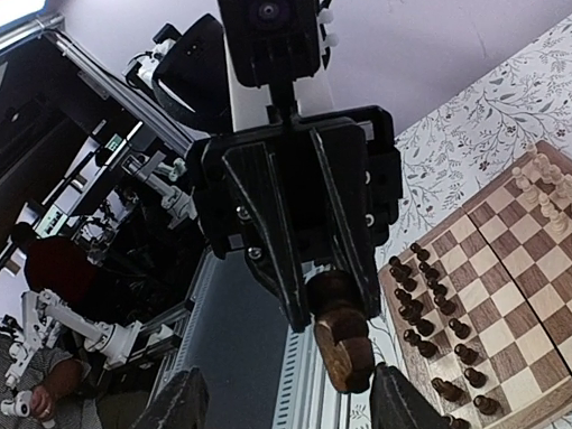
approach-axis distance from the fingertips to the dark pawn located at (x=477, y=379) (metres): 0.121
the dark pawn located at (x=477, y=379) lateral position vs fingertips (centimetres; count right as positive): 17.4
